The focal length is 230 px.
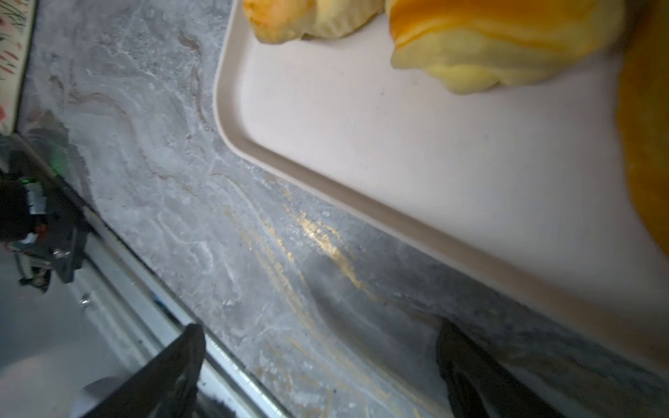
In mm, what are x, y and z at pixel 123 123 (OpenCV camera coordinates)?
(-176, -65, 206)

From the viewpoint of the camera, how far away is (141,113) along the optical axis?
0.194m

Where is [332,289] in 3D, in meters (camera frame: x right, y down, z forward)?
(0.005, 0.043, 0.124)

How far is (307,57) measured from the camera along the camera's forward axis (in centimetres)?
12.5

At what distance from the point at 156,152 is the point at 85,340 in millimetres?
223

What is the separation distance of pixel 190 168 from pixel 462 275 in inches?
6.99

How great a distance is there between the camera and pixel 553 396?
0.086m

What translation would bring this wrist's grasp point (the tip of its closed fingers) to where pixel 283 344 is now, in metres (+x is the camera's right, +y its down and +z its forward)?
(-0.022, 0.029, 0.044)

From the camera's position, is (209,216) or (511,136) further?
(209,216)

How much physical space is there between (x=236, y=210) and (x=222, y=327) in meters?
0.078

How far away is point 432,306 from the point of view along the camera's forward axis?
103mm

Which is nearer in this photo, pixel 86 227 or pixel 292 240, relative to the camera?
pixel 292 240

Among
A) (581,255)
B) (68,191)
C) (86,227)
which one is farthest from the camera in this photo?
(68,191)

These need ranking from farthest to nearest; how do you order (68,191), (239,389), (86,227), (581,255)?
(68,191), (86,227), (239,389), (581,255)

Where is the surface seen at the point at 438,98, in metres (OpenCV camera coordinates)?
(0.049, -0.041, 0.099)

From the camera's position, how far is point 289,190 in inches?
5.25

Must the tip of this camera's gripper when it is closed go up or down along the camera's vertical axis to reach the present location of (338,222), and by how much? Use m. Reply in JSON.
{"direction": "up", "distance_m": 0.041}

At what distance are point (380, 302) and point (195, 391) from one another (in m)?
0.082

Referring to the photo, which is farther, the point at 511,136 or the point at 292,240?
the point at 292,240

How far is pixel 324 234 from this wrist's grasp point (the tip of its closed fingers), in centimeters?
4.6

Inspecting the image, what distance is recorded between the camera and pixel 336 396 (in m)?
0.125

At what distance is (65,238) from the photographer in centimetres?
23.4

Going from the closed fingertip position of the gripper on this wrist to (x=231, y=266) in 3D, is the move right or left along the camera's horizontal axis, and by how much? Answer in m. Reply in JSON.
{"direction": "left", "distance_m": 0.059}

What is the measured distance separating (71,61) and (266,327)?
0.329 metres

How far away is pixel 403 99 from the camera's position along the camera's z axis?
0.105 m

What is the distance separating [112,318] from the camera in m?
0.223

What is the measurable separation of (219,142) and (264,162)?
0.051m
